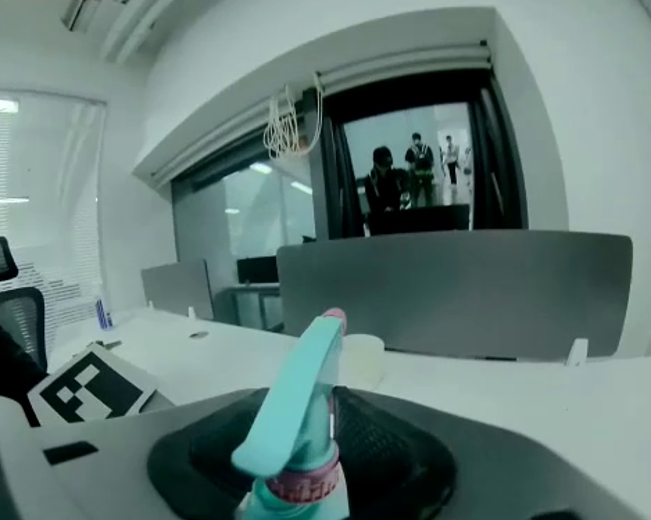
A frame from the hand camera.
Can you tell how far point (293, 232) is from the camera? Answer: Point (293, 232) sits about 50.5 inches away.
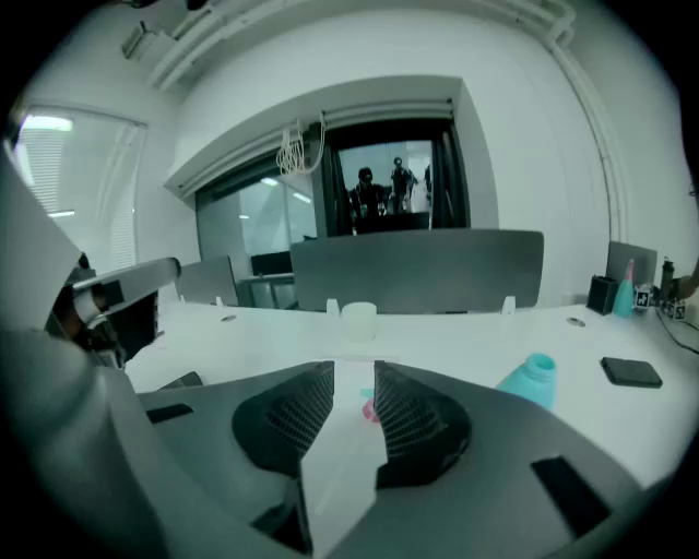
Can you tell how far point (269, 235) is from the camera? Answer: Point (269, 235) sits about 50.8 inches away.
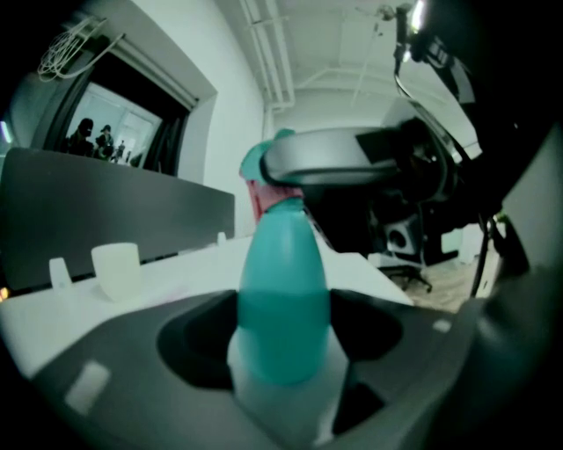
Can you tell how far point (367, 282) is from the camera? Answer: Point (367, 282) sits about 8.6 inches away.
